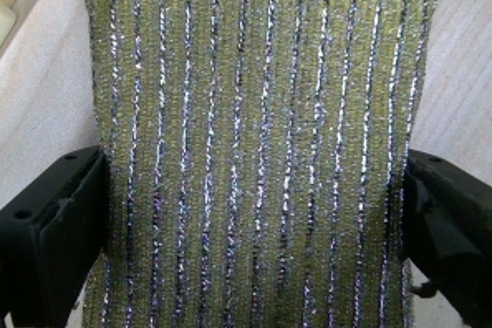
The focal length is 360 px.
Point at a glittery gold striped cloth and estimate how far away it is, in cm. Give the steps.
Location: (259, 45)
Edges: (105, 148), (406, 148)
Size in pixels = 406 - 105 = 301 px
Physical size ≈ 6.9 cm
Distance = focal length × physical size / size in pixels = 360 × 6.9 / 301 = 8.3 cm
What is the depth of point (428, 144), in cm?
10.2
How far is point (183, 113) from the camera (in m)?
0.08
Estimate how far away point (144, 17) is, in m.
0.08
